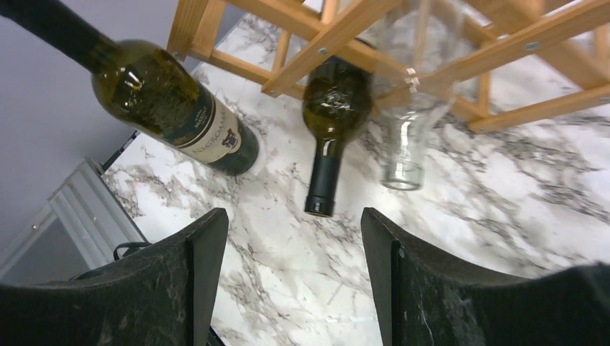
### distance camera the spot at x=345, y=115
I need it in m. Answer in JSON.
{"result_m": 0.304}

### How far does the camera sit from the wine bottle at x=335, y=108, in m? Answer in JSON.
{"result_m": 0.304}

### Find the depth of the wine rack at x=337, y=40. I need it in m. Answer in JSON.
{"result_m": 0.247}

